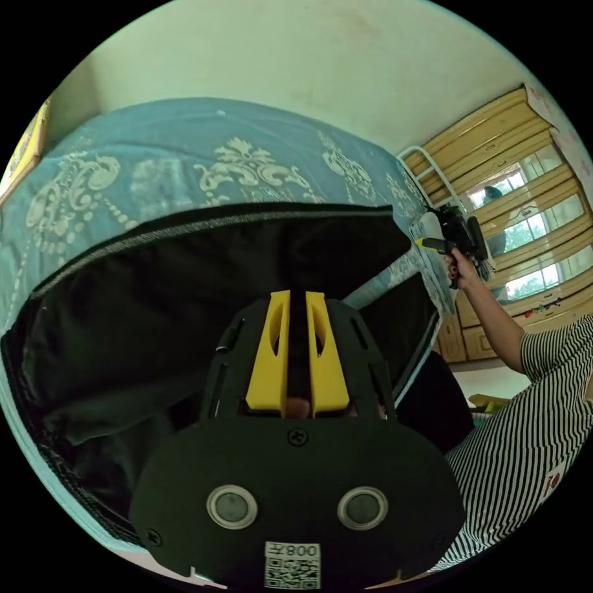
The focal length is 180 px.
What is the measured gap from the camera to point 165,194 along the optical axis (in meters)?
0.189

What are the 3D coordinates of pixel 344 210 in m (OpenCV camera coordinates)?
(0.102, -0.184, 0.357)

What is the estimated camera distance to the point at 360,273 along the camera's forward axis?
324 millimetres

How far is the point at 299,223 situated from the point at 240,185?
116mm

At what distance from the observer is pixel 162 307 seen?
153mm

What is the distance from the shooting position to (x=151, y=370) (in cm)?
12.8

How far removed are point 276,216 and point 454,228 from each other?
88.0cm

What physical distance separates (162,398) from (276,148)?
0.468 metres

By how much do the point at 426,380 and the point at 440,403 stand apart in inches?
2.86

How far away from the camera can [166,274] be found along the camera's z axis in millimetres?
165

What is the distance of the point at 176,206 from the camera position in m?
0.195

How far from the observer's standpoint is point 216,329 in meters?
0.177

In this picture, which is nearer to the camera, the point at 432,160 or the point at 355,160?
the point at 355,160

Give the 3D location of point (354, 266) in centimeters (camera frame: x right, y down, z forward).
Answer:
(10.4, -5.4, 31.7)

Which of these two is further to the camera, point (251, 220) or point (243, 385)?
point (251, 220)

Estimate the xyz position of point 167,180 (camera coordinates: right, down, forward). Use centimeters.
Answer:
(-18.6, -16.8, 19.3)

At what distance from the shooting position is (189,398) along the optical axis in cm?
14.4

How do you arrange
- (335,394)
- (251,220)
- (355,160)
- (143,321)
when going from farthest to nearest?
(355,160), (251,220), (143,321), (335,394)

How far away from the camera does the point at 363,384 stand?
6.6 centimetres

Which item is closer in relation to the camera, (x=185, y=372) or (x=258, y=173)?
(x=185, y=372)

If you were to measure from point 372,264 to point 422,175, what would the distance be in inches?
43.15

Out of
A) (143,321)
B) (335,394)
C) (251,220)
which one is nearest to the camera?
(335,394)

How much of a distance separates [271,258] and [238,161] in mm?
202
